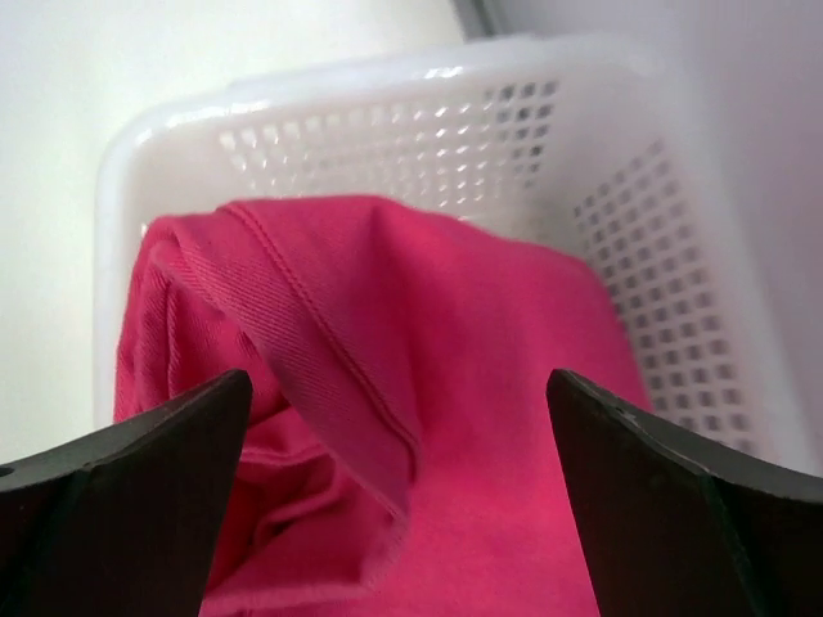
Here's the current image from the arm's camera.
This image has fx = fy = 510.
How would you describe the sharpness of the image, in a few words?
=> Soft and somewhat blurry.
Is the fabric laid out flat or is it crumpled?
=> The fabric is crumpled, with loose folds.
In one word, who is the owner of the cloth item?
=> Indeterminable.
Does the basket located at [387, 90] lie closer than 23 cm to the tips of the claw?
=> Yep.
